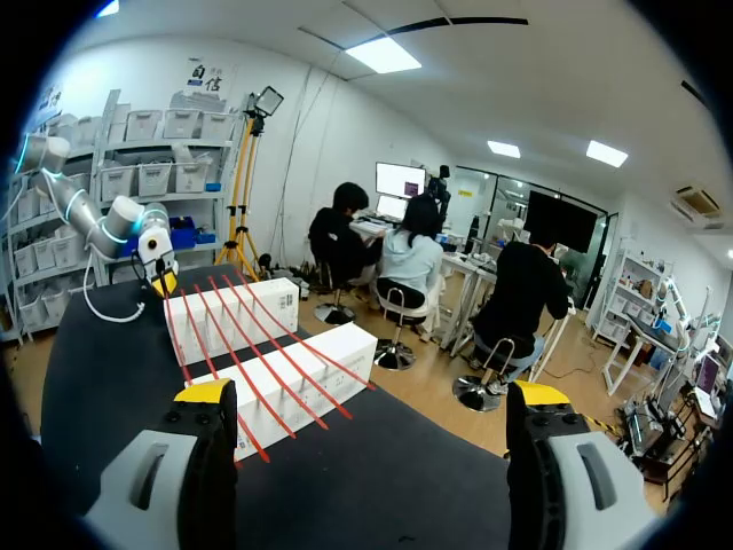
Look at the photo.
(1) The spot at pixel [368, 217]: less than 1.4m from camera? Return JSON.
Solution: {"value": false}
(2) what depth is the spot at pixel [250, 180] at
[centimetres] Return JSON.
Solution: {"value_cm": 214.4}
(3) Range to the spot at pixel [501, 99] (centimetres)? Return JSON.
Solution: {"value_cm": 194.1}
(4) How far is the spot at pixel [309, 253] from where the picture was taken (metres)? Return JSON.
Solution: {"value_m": 3.170}
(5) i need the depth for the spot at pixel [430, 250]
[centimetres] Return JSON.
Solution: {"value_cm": 134.0}
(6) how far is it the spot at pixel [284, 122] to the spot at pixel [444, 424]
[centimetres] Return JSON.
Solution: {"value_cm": 311.9}
